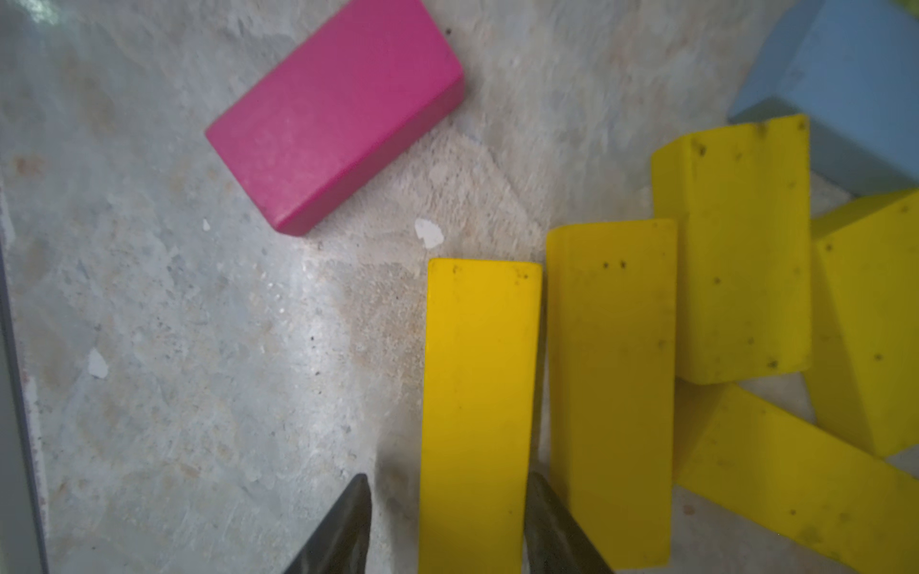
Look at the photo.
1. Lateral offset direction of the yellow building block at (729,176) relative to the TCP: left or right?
Right, no doubt.
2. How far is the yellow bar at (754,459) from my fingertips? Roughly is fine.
That's about 3 in.
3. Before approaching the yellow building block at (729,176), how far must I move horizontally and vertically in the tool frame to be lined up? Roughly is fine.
It's 3 in right and 3 in up in the gripper's frame.
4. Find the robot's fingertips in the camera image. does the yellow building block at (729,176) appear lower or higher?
In the camera image, the yellow building block at (729,176) appears higher than the robot's fingertips.
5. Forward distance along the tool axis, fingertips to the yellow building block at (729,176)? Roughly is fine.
I'd say 1 in.
